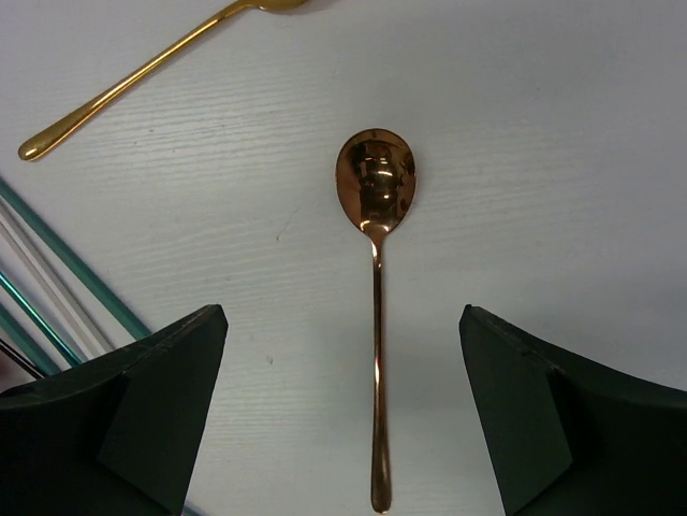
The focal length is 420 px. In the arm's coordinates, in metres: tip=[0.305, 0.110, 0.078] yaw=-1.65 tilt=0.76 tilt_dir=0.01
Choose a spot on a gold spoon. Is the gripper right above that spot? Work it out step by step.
Gold spoon: pixel (48, 139)
Going straight down, the gripper lands at: (355, 281)
Offset right in the picture ≈ -0.171 m
Offset up in the picture ≈ 0.080 m
Picture right, in the arm's axes = (cos(yaw), sin(yaw)) = (cos(-1.65), sin(-1.65)) = (-0.079, -0.997)
Picture up, in the arm's axes = (-sin(yaw), cos(yaw)) = (0.997, -0.079)
Move = offset right * picture right + offset up * picture up = -0.171 * (-0.079, -0.997) + 0.080 * (0.997, -0.079) = (0.093, 0.164) m
Target = tip + move = (0.305, 0.110) + (0.093, 0.164) = (0.398, 0.274) m
Length of the move = sqrt(0.093^2 + 0.164^2) = 0.189 m
Lined up (within 0.02 m)? 0.189 >= 0.02, so no
